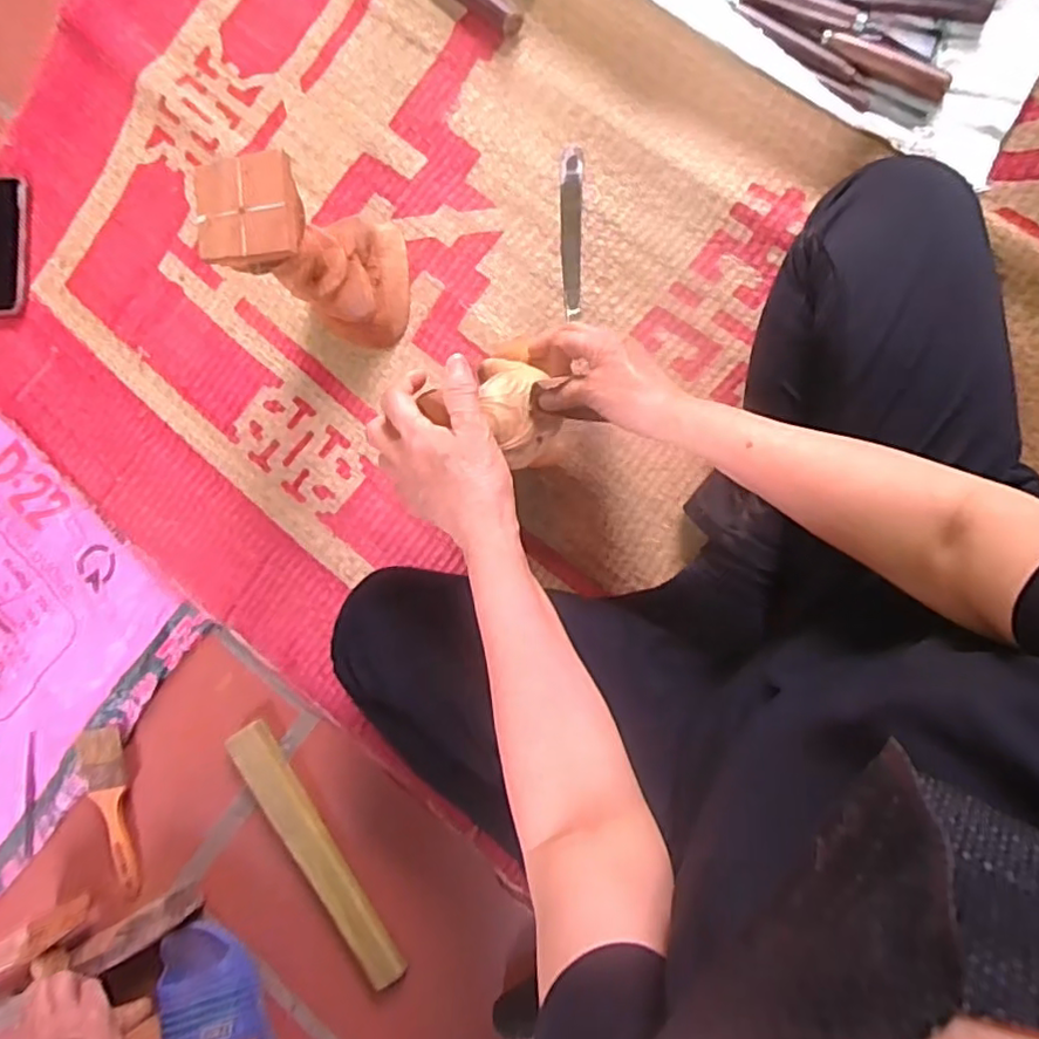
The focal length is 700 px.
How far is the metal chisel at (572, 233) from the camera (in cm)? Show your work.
Edges: (571, 148), (569, 320)
True span across the line of sight ≈ 16.5 cm
Apparent span = √((571 - 569)² + (320 - 148)²) = 172 px
Distance = focal length × true span / apparent span = 700 × 16.5 / 172 = 67.2 cm
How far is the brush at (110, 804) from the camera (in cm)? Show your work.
Edges: (100, 727), (129, 896)
True span across the line of sight ≈ 17.8 cm
Apparent span = √((129 - 100)² + (896 - 727)²) = 171 px
Distance = focal length × true span / apparent span = 700 × 17.8 / 171 = 72.9 cm
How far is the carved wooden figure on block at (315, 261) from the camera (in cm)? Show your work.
Edges: (192, 180), (411, 301)
True span across the line of sight ≈ 22.3 cm
Apparent span = √((411 - 192)² + (301 - 180)²) = 250 px
Distance = focal length × true span / apparent span = 700 × 22.3 / 250 = 62.4 cm
